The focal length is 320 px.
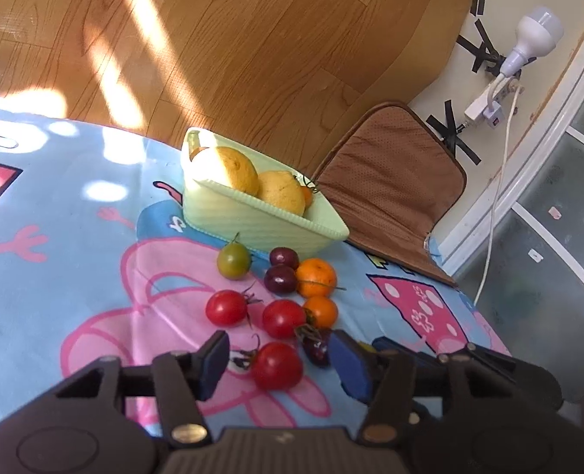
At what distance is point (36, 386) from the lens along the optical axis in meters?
0.10

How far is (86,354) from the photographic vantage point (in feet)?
0.42

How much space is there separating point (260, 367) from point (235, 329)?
0.04m

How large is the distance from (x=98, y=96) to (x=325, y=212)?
341 mm

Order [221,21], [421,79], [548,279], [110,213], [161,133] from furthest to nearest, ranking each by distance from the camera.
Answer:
[548,279] → [421,79] → [161,133] → [221,21] → [110,213]

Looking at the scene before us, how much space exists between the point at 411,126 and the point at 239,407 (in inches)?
20.96

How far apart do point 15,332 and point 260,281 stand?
192 millimetres

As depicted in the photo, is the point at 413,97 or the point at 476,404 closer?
the point at 476,404

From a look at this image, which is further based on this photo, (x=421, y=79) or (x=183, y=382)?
(x=421, y=79)

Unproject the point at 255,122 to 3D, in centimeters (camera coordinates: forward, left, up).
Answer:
(46.6, 5.5, 17.4)

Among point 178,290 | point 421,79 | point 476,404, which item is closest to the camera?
point 476,404

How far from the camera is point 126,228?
0.22m

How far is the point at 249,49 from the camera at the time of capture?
379 mm

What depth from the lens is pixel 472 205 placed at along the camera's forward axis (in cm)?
77.7

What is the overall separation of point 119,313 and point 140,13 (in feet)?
1.21

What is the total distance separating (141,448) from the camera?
0.05m

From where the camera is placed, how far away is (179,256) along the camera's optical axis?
0.765ft

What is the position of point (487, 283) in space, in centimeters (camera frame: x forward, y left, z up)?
(73.0, -51.5, -11.2)

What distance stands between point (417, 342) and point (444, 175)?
442 mm

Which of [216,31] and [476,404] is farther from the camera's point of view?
[216,31]

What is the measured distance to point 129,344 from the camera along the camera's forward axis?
150 millimetres

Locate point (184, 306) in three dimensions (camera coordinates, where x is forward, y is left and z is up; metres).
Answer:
(0.198, 0.070, -0.044)

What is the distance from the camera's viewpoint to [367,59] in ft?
1.39
